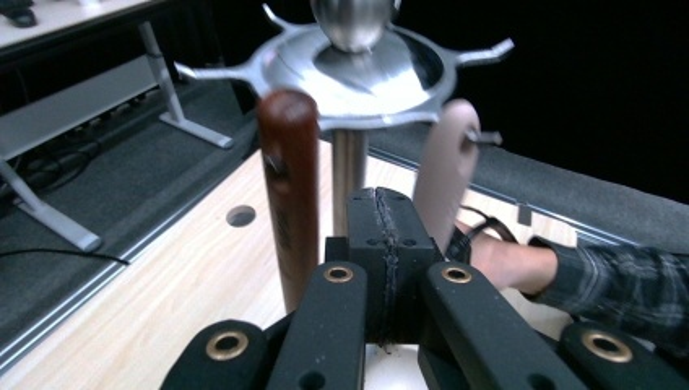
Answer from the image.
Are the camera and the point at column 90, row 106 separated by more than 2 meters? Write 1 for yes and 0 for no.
0
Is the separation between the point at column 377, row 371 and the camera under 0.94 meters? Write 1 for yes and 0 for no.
1
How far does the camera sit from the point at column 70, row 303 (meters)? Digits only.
1.19
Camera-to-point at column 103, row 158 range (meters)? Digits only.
1.73
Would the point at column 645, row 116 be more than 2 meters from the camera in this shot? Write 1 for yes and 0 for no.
0
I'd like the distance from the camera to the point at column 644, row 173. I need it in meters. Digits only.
1.33
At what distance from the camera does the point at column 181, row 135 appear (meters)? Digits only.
1.87
